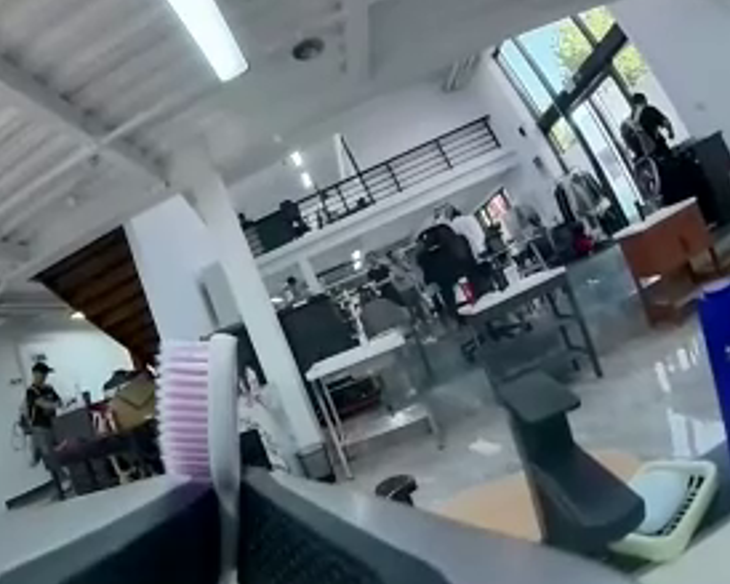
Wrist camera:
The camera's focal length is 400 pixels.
depth check: pixel (139,353) beyond pixel (78,460)? (yes/no)
Yes.
Give the 3D distance separating pixel (267,396) and pixel (395,36). Measure in meters. No need to be exact.
3.0 m.
Check if pixel (342,198) is closer to camera than pixel (118,142). (yes/no)
No.
What is the depth value of pixel (267,396) (meters)? No need to be exact.
2.8 m.
5.9 m — is pixel (395,36) closer than that to the camera? (yes/no)
Yes.
